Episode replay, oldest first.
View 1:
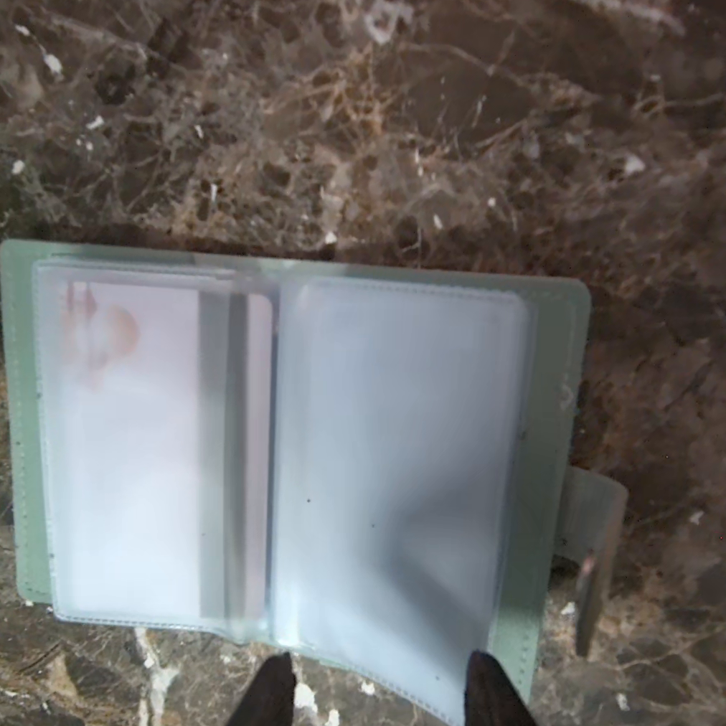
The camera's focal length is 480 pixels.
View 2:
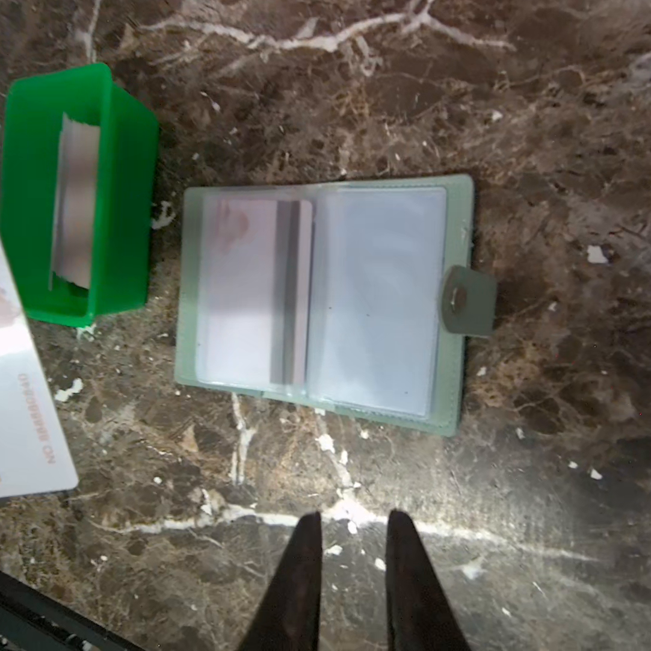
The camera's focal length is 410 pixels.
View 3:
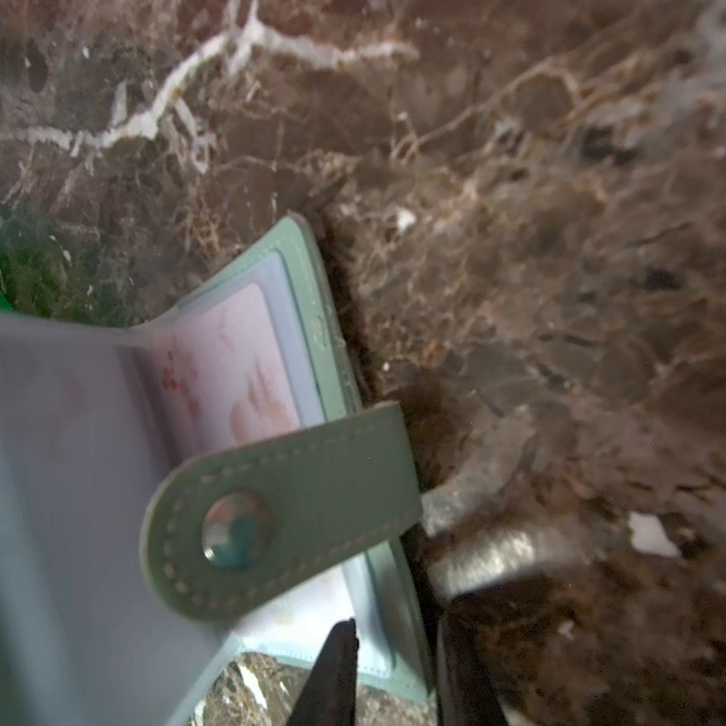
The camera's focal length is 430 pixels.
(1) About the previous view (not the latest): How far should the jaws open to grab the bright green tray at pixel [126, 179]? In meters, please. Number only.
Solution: 0.098
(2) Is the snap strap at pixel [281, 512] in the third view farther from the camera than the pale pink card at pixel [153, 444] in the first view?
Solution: nope
